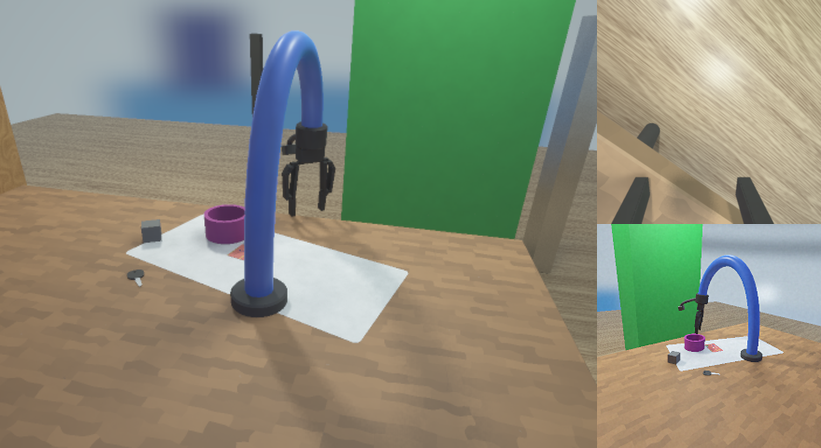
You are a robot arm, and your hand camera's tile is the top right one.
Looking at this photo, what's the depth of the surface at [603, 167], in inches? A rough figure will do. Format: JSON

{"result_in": 5}

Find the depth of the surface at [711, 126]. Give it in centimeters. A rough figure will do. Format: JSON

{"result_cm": 98}

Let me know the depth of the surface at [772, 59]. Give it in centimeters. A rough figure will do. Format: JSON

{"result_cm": 91}

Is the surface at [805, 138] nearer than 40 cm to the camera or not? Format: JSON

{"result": false}

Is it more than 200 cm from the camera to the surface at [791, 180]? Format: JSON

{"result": false}

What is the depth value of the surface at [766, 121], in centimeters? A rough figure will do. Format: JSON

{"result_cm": 100}

